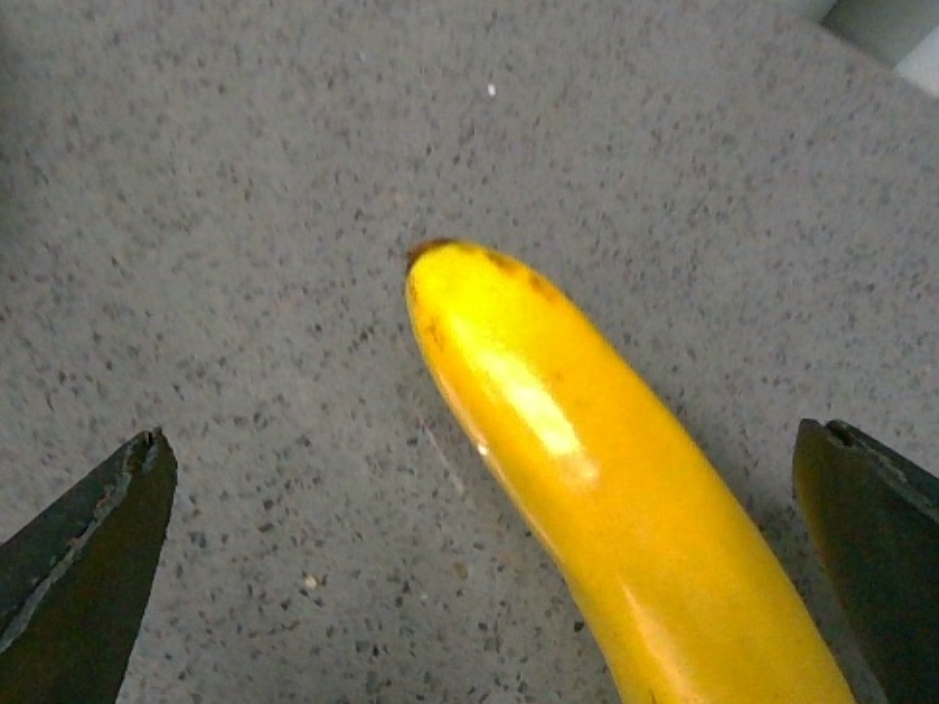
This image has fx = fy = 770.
the yellow banana seen at (702, 629) lateral side vs the fingertips - Right
the yellow banana seen at (702, 629) offset above or below gripper aim (wrist camera) - 5.3 cm down
remaining stroke from the fingertips to the yellow banana seen at (702, 629) - 1.0 cm
